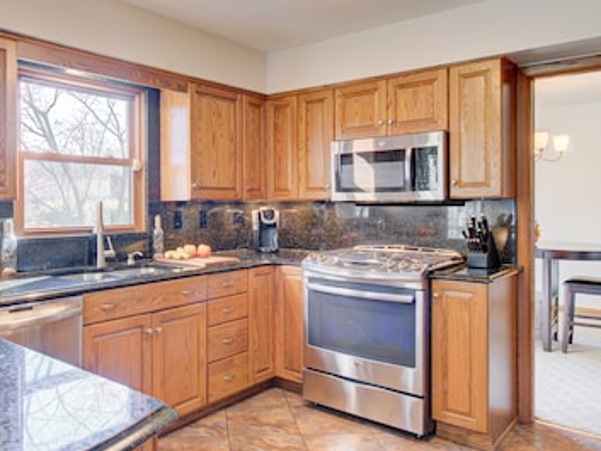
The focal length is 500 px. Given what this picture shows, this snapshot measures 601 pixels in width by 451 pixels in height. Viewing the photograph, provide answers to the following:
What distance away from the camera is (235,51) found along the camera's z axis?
11.9 ft

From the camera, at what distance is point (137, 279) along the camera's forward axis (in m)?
2.56

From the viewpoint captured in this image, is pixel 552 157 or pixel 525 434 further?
pixel 552 157

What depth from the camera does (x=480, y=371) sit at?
2.82 meters

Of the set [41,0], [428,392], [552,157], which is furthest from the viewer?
[552,157]

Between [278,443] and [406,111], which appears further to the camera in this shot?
[406,111]

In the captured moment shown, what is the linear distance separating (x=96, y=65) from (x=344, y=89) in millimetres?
1708

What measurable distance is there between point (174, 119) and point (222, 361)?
1.64 m

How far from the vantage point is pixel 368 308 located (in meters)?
3.04

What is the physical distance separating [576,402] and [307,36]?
3076 mm

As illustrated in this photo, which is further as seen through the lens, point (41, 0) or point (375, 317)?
point (375, 317)

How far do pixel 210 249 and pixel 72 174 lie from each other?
45.9 inches

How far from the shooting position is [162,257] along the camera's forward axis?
3251 millimetres

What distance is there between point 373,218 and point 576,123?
3787mm

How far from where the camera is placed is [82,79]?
2894 mm

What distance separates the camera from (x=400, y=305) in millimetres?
2917

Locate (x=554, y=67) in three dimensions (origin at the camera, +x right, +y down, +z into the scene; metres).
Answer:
(1.48, -0.94, 3.18)

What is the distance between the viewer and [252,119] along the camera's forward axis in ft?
12.5

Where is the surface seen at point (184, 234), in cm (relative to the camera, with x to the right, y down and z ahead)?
(-86, 6, 360)

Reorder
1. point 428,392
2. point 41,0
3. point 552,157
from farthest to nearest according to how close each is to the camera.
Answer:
point 552,157 → point 428,392 → point 41,0

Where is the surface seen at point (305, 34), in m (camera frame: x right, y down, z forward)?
(0.02, -1.34, 3.51)

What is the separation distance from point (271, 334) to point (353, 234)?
0.99 m

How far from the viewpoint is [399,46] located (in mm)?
3333
